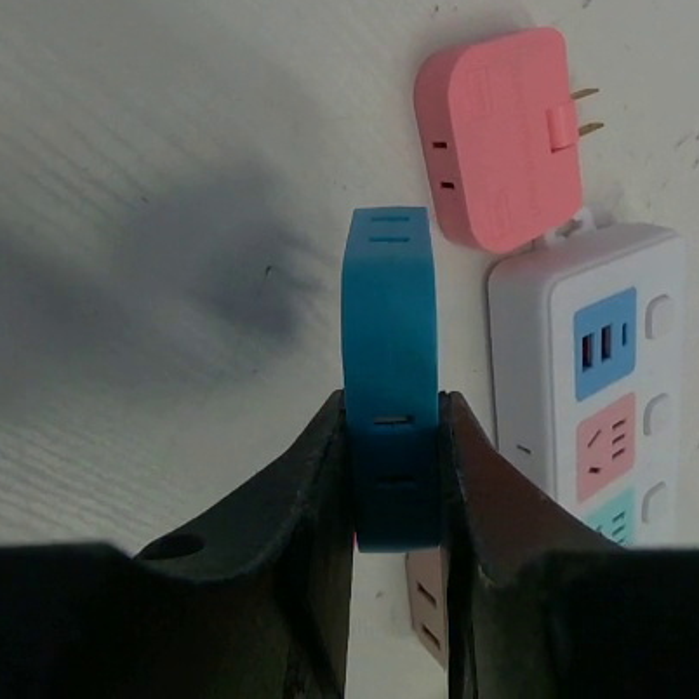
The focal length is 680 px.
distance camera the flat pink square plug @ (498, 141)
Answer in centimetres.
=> 20.8 cm
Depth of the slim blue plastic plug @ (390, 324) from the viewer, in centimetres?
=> 11.3 cm
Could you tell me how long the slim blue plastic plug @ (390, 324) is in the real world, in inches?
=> 2.6 in
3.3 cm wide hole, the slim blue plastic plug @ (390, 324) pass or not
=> Yep
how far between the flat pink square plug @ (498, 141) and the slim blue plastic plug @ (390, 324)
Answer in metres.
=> 0.111 m
